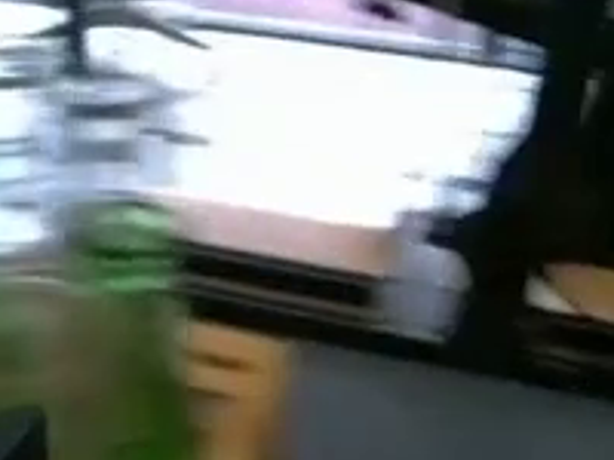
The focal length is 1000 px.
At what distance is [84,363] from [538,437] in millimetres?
438

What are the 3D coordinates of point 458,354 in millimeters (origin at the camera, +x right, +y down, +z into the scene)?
(109, 92, 732)

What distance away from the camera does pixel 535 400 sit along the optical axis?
710 millimetres

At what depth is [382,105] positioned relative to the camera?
312.9cm

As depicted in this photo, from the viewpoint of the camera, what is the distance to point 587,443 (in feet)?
2.22

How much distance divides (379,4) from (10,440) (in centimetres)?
115.5

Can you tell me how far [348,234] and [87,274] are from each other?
55.9 cm

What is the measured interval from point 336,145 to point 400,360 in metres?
2.18

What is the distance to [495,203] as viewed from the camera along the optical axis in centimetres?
68.2

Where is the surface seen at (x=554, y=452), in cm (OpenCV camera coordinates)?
(16.4, 14.9, 66.8)

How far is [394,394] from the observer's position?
700 mm

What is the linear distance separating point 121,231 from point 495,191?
0.42 meters

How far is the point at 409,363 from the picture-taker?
0.73m

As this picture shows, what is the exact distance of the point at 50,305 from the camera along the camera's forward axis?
315 millimetres

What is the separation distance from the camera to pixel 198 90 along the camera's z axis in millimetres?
3070

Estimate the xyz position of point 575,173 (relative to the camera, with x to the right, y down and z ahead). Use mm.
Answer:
(171, -36, 653)

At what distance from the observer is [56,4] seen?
2284 millimetres
